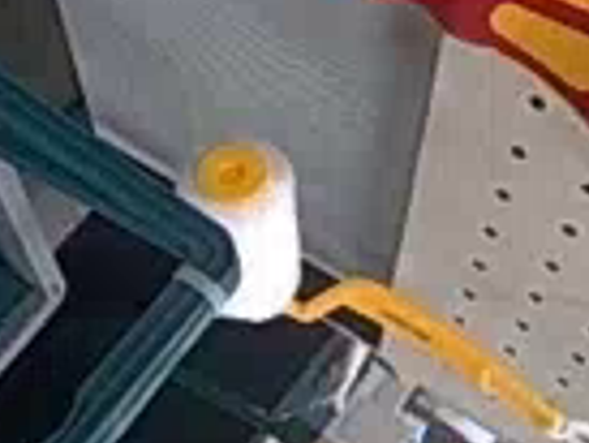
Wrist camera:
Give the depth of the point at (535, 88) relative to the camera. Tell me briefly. Its depth is about 326 mm.
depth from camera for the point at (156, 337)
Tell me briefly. Roughly 247 mm.
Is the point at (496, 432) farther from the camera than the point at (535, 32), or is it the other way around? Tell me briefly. The point at (496, 432) is the farther one.
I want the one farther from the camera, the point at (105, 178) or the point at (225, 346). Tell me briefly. Farther: the point at (225, 346)
